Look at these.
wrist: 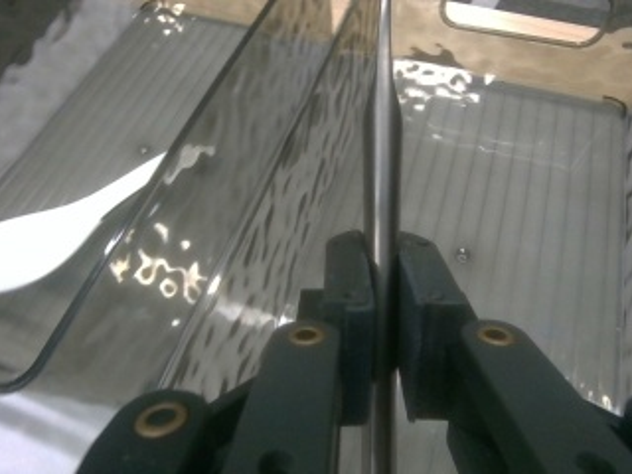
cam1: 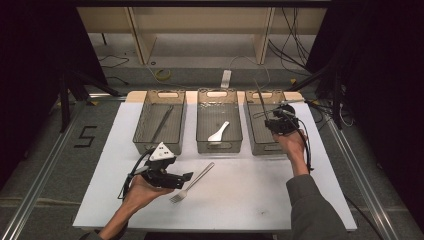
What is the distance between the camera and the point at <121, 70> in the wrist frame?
About 29.3 cm.
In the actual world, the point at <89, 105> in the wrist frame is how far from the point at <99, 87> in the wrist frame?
Straight line: 1.6 cm.
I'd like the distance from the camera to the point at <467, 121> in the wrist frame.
Somewhere near 24.6 cm.
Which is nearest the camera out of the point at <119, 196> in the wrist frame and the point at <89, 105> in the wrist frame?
The point at <119, 196> in the wrist frame is closest.
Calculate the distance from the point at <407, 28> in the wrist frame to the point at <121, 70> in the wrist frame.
It comes to 19.0 cm.
